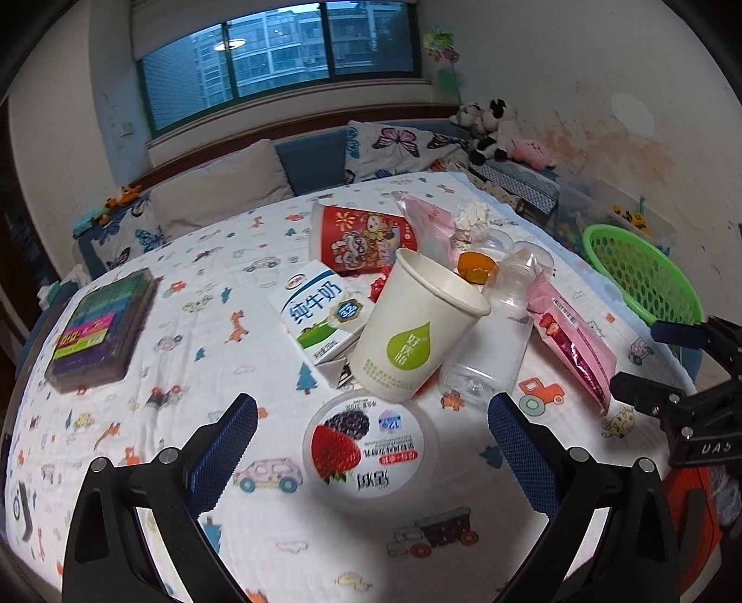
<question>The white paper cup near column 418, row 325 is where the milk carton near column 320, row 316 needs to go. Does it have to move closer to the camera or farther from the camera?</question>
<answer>closer</answer>
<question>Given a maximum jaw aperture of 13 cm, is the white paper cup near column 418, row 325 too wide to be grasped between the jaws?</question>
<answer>No</answer>
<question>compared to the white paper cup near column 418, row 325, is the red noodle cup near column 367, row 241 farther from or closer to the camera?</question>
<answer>farther</answer>
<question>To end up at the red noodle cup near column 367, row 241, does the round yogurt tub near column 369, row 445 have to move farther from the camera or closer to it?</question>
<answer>farther</answer>
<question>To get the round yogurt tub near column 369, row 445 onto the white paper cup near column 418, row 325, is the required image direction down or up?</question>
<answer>up</answer>
